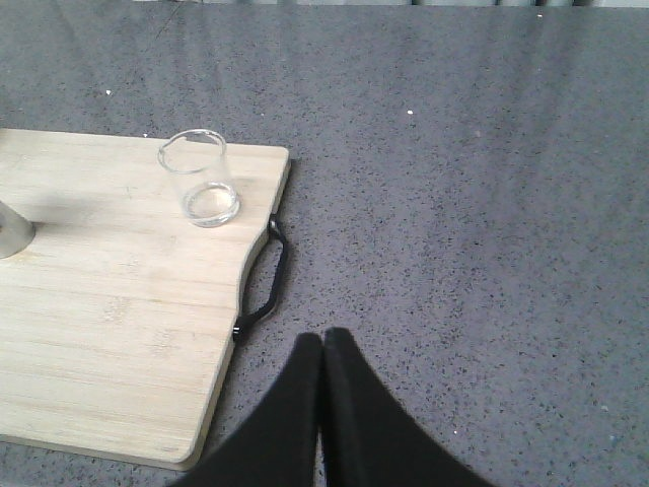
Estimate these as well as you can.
Operator: If you measured from the camera, would the spot at pixel (514, 391) or the spot at pixel (426, 66) be closer? Use a full sentence.
Robot: In this photo, of the spot at pixel (514, 391) and the spot at pixel (426, 66), the one closer to the camera is the spot at pixel (514, 391).
Operator: If you measured from the camera, would the spot at pixel (494, 262) or the spot at pixel (622, 413) be closer? Use a full sentence.
Robot: In this photo, of the spot at pixel (494, 262) and the spot at pixel (622, 413), the one closer to the camera is the spot at pixel (622, 413).
Operator: If you measured from the camera, would the spot at pixel (499, 255) or the spot at pixel (60, 28) be closer? Use a full sentence.
Robot: In this photo, of the spot at pixel (499, 255) and the spot at pixel (60, 28), the one closer to the camera is the spot at pixel (499, 255).
Operator: Measure the straight-line distance from the spot at pixel (539, 464) to the spot at pixel (494, 262). [mm] A rough figure will do. Use a full sentence.
Robot: The spot at pixel (539, 464) and the spot at pixel (494, 262) are 145 mm apart.
Operator: Let me know the depth of the spot at pixel (539, 464). [mm] A rough figure will do. Use a full sentence.
Robot: The camera is separated from the spot at pixel (539, 464) by 281 mm.
Operator: Roughly how far is the spot at pixel (426, 66) from the spot at pixel (514, 391) in the actual scene? [mm] A rough figure will do. Reply in plain English.
Robot: Straight-line distance, the spot at pixel (426, 66) to the spot at pixel (514, 391): 388 mm.
